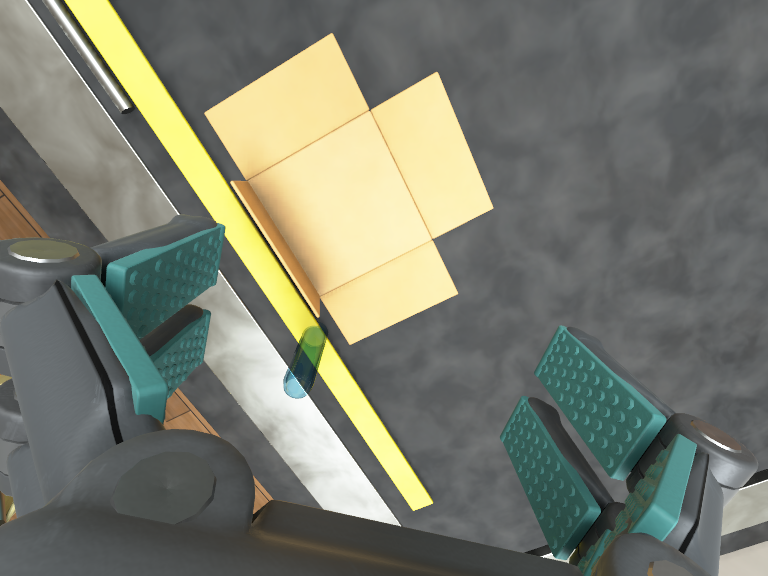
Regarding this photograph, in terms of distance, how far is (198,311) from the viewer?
4.64 inches

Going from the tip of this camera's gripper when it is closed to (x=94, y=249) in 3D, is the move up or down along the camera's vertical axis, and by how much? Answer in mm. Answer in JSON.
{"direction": "up", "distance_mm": 27}

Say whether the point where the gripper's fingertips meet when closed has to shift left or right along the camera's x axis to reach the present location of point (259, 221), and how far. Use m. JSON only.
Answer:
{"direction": "left", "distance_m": 0.097}

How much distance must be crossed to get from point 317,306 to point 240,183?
0.400ft

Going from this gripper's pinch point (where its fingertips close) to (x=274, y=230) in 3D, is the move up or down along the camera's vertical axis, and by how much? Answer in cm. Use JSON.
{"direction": "up", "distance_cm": 7.1}

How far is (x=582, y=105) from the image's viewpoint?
0.33 metres

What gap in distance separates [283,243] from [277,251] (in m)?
0.04

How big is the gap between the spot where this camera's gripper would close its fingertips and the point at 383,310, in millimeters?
262

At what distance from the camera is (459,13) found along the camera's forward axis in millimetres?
301

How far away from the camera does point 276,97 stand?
1.045 ft

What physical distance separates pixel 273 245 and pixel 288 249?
51mm

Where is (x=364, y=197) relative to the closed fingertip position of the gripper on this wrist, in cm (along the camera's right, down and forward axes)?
(-1.6, -10.4, 21.9)

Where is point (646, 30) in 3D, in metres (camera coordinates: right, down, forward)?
(0.218, -0.213, 0.307)

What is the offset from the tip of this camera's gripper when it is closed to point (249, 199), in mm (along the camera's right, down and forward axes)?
(-108, -91, 176)

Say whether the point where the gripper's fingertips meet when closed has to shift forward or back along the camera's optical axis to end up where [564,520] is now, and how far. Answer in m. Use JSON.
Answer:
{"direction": "back", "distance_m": 0.029}

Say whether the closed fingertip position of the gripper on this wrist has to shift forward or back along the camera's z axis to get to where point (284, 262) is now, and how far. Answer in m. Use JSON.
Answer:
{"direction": "forward", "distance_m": 0.178}

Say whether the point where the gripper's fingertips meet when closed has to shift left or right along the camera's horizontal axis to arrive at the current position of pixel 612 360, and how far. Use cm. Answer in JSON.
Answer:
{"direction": "right", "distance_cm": 6.7}

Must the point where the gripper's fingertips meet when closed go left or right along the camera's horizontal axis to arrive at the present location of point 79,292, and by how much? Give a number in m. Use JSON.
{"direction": "left", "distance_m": 0.047}

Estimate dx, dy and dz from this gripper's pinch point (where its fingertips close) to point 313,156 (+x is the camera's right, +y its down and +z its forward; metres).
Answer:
(-0.062, -0.137, 0.206)

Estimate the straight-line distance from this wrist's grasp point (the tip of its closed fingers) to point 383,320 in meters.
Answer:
0.27
